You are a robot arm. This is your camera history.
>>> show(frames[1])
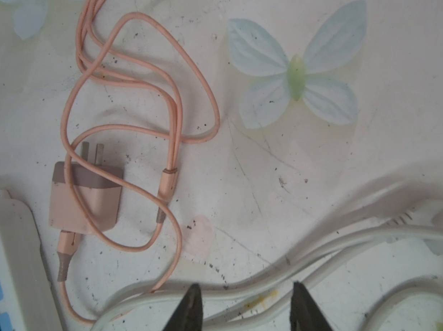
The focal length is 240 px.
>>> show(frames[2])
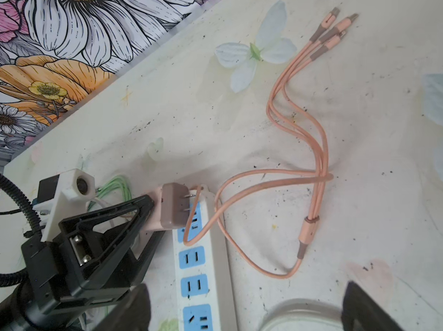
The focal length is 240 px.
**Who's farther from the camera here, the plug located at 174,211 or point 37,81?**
point 37,81

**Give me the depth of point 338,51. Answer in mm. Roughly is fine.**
229 millimetres

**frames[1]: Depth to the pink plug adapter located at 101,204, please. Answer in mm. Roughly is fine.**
186 millimetres

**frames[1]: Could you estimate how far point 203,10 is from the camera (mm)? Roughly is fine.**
194 millimetres

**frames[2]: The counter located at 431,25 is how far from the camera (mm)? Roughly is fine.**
185 millimetres

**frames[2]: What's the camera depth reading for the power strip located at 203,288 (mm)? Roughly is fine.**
234 millimetres

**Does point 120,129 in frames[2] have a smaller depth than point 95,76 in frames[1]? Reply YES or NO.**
NO

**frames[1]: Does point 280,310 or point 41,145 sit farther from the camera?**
point 41,145

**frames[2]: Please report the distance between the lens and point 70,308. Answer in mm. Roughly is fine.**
214 millimetres

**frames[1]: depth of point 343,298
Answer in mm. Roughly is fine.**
162 millimetres

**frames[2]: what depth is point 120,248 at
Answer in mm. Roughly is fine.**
228 millimetres

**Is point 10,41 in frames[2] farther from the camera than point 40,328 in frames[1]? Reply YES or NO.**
YES

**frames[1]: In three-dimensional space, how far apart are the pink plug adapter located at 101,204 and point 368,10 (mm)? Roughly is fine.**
235 millimetres

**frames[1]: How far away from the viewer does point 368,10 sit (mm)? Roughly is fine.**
163 millimetres

